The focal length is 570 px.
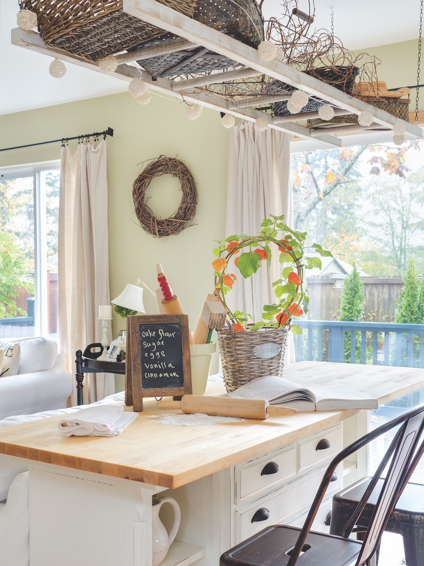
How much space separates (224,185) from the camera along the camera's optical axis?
4.20 m

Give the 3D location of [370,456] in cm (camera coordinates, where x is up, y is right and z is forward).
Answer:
(-110, 101, 360)

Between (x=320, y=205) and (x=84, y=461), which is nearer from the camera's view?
(x=84, y=461)

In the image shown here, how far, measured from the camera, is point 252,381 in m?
1.79

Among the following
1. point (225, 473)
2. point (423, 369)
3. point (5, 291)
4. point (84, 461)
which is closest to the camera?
point (84, 461)

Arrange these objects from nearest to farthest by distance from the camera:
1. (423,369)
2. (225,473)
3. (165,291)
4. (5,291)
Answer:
(225,473)
(165,291)
(423,369)
(5,291)

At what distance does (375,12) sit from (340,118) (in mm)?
1502

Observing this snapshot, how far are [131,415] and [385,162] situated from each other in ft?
8.98

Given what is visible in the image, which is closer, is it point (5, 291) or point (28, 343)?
point (28, 343)

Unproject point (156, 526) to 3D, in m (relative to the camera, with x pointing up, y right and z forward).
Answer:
(-0.58, -0.13, 1.35)

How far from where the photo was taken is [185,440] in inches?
52.0

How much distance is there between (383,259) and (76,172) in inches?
103

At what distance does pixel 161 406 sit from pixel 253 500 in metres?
0.39

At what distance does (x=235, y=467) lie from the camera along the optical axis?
1.41m

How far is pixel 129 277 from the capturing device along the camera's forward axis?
469 cm

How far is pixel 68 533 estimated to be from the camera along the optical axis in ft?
4.27

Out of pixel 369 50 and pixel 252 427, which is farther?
pixel 369 50

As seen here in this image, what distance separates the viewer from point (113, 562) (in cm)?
123

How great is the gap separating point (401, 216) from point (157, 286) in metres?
1.98

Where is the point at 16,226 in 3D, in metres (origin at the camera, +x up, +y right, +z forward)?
(0.54, -1.87, 5.43)

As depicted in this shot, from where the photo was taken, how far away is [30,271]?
17.5ft

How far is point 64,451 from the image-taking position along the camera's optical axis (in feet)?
4.08

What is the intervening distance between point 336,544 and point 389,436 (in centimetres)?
232
